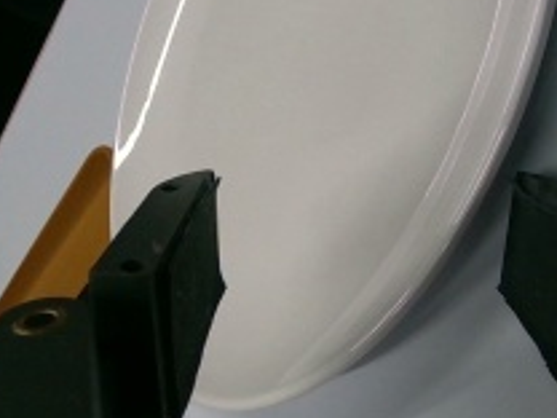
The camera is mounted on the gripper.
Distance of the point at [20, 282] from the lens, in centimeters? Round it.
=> 39
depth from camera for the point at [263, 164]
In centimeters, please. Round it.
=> 18
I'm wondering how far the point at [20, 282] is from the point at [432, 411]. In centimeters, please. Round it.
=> 34
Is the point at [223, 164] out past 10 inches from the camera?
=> Nope.
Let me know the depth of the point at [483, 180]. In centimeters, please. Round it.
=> 9
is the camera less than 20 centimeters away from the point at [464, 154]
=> Yep.
